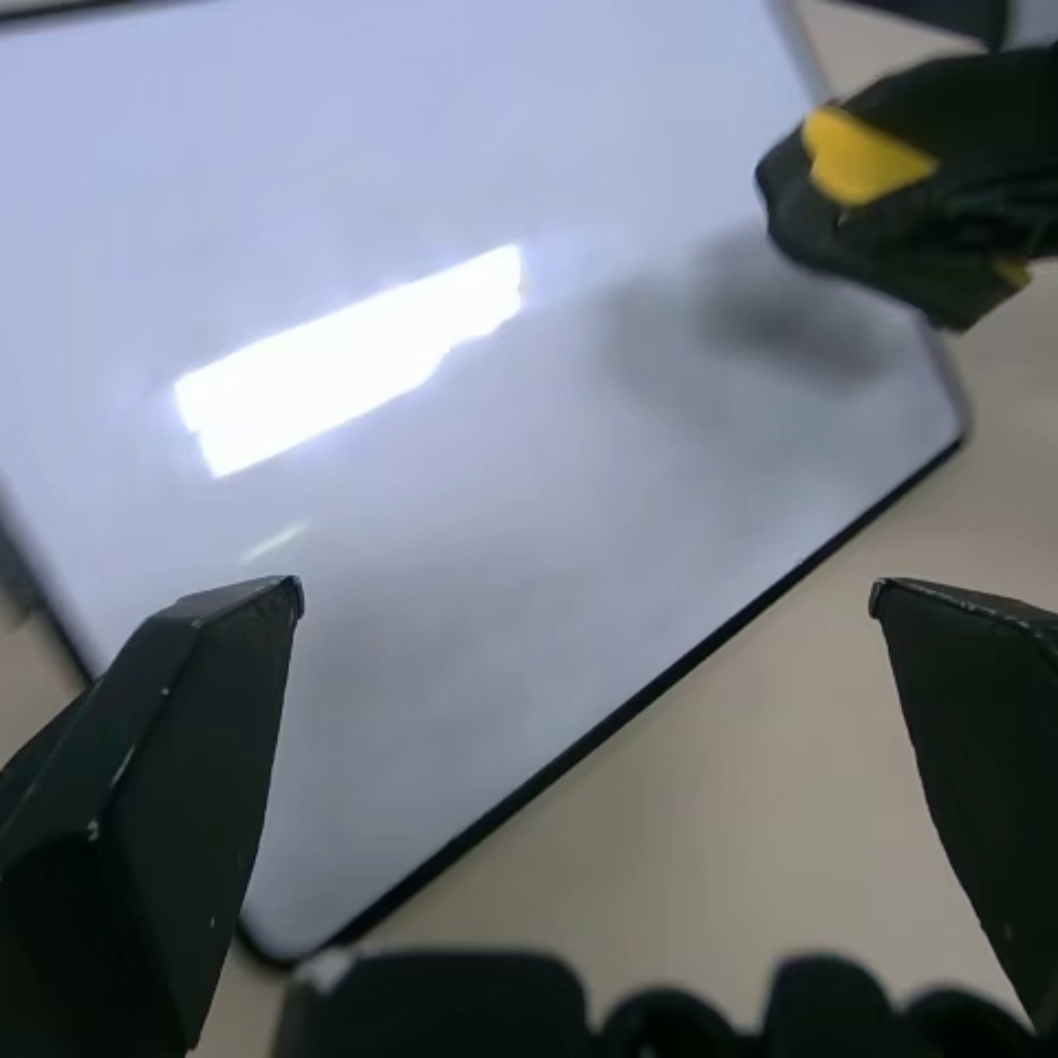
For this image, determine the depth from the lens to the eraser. 19.9 cm
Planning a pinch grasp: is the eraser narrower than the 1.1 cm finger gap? no
